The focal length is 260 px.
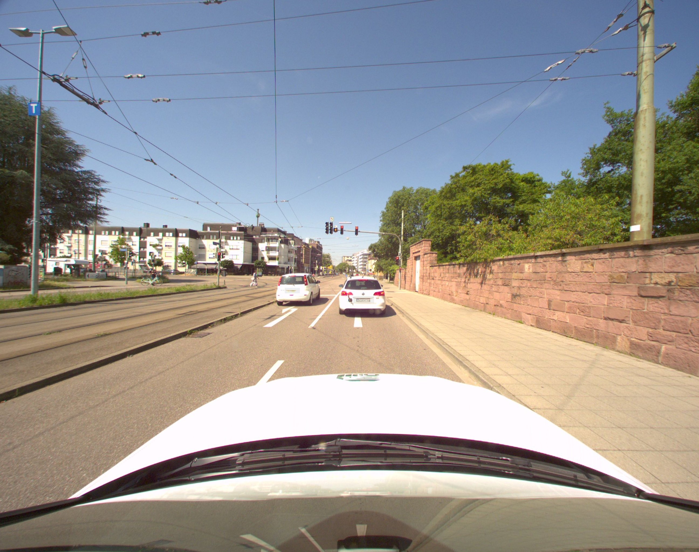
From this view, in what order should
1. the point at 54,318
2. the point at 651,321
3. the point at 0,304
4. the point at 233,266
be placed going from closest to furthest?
1. the point at 651,321
2. the point at 54,318
3. the point at 0,304
4. the point at 233,266

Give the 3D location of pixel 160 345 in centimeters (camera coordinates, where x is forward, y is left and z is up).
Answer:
(572, 425, -154)

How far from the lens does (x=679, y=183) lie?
597 inches

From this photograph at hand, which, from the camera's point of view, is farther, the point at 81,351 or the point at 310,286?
the point at 310,286

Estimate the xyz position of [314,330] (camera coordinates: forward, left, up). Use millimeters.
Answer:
(7137, 1102, -1518)

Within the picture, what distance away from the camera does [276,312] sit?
1051 cm

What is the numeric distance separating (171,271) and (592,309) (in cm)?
6956

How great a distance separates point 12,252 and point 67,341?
35812mm

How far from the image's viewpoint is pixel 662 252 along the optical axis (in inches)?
158

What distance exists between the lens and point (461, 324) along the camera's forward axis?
7.27 meters

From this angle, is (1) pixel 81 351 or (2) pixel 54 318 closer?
(1) pixel 81 351

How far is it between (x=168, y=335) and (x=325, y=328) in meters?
3.80

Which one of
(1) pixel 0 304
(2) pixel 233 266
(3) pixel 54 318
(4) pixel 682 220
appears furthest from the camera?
(2) pixel 233 266

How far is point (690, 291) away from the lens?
3665 millimetres

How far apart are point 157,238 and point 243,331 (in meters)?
83.0

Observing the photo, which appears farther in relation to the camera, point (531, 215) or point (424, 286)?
point (424, 286)

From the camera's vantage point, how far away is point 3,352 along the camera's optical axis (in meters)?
4.72

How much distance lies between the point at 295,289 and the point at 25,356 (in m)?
8.34

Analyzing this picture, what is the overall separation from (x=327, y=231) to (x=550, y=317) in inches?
804

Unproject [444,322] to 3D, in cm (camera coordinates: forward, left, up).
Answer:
(760, -261, -137)

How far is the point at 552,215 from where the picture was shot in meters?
8.81

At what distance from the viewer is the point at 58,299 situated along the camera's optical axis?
33.2 feet

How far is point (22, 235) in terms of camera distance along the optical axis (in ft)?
89.6
